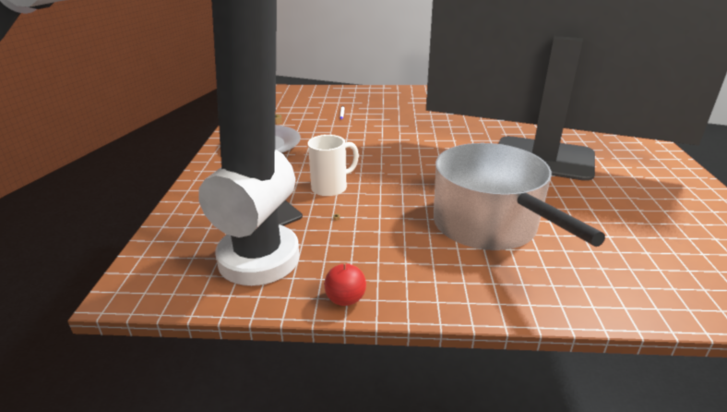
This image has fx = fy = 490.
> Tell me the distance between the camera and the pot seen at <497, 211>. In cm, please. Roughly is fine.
81 centimetres.
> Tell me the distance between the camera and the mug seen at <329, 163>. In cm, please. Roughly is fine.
98 centimetres.
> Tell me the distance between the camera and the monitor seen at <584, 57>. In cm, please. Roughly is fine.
102 centimetres.
